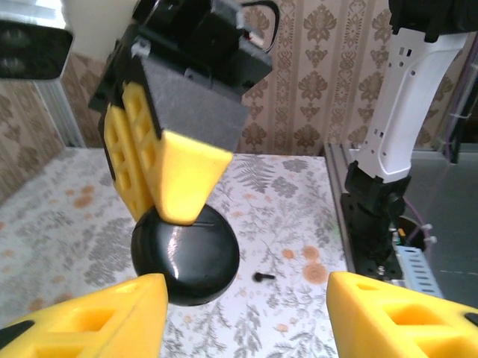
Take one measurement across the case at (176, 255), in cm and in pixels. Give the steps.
True size ≈ 4.5 cm
Edges: (132, 258), (239, 252)
Size in pixels = sqrt((239 - 132)^2 + (258 - 252)^2) = 107 px
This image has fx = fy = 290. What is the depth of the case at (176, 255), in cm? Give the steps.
Distance from the camera = focal length * true size / size in pixels = 290 * 4.5 / 107 = 12.2 cm
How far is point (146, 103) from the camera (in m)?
0.119
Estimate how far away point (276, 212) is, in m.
0.581
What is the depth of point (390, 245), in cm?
48.8
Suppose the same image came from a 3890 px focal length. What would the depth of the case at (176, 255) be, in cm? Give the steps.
Distance from the camera = focal length * true size / size in pixels = 3890 * 4.5 / 107 = 163.6 cm
